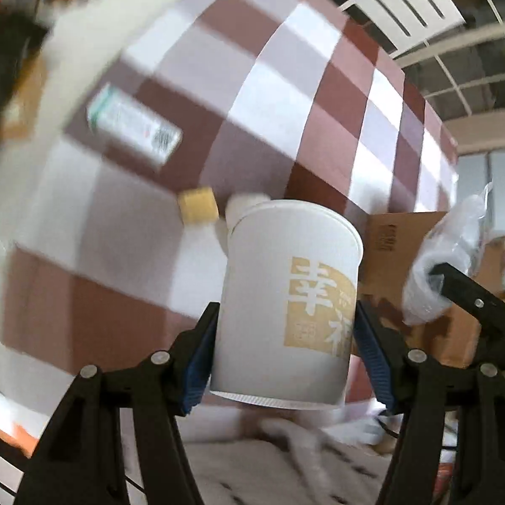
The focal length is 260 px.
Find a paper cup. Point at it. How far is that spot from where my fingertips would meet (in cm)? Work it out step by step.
Where the fingertips would meet: at (290, 307), depth ≈ 13.1 cm
Paper cup: at (292, 298), depth ≈ 8.7 cm
Forward = object depth - fingertip depth = 8.7 - 13.1 = -4.4 cm
Right of the fingertips ≈ 0.1 cm
Down from the fingertips ≈ -1.5 cm
Total distance = sqrt(forward^2 + right^2 + down^2) = sqrt((-4.4)^2 + 0.1^2 + (-1.5)^2) = 4.6 cm
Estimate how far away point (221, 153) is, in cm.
27.6
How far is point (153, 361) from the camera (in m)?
0.070
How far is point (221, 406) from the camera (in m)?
0.268
